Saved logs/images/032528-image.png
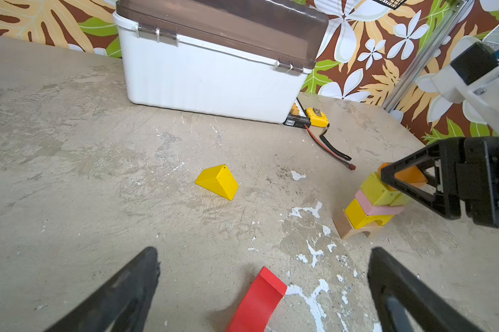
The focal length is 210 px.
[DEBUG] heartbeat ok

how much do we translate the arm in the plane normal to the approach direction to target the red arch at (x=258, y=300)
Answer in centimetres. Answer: Left: 0.3 cm, down: 13.6 cm
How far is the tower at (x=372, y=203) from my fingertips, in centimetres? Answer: 22.6 cm
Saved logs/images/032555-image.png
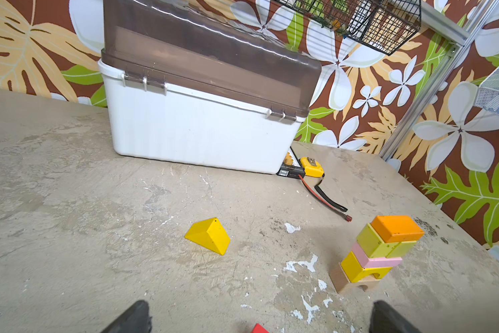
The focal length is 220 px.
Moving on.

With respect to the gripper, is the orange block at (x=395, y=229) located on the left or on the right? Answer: Right
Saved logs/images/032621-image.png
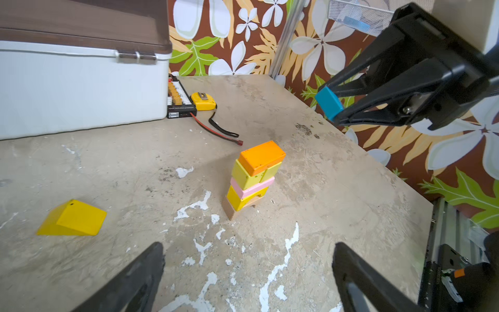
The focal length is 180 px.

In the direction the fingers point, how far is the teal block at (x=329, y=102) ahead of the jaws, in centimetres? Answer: 11.2 cm
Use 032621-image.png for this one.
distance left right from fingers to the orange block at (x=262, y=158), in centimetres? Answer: Right: 2.0 cm
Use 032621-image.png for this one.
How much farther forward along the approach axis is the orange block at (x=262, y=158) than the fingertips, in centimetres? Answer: 12.9 cm
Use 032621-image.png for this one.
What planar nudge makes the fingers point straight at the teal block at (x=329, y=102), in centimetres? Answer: Right: 8.2 cm, up: 5.3 cm
